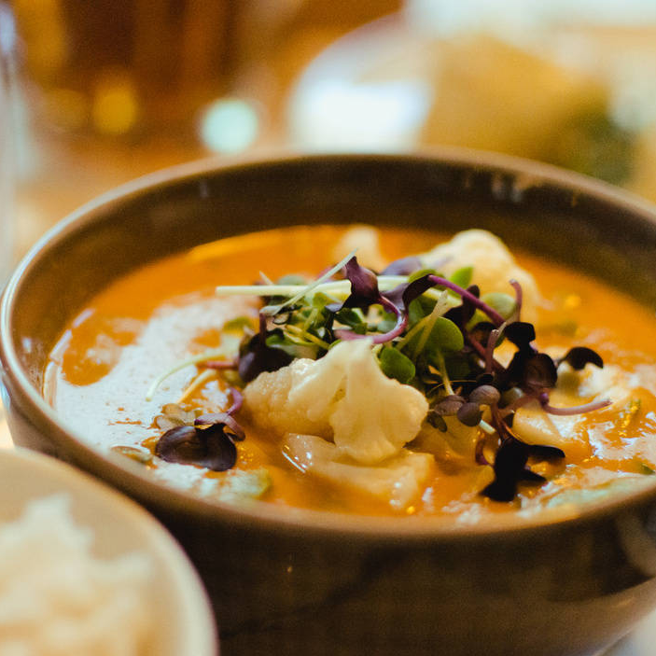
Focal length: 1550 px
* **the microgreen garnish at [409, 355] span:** 0.095 metres
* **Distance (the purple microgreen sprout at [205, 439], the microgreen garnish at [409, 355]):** 0.052 metres
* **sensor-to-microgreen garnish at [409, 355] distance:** 0.335 metres
